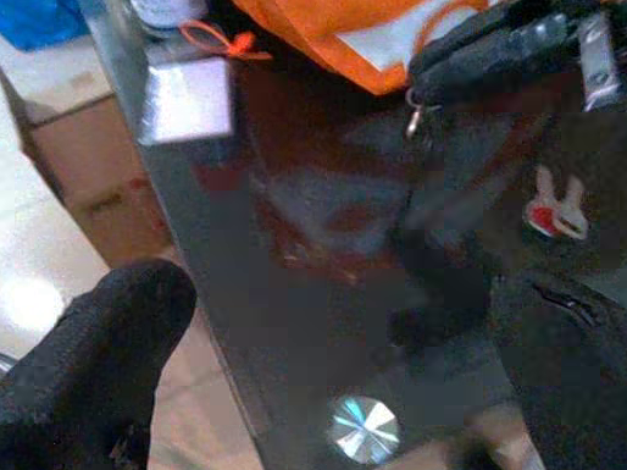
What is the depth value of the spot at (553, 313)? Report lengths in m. 0.083 metres
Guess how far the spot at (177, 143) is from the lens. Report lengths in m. 0.331 metres
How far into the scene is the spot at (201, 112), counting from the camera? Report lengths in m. 0.339 metres
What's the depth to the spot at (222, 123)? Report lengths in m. 0.336 metres
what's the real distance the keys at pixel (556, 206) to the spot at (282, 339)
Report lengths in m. 0.160 metres
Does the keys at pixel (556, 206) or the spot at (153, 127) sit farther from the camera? the spot at (153, 127)
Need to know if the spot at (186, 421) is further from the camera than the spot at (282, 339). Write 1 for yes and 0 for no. 1
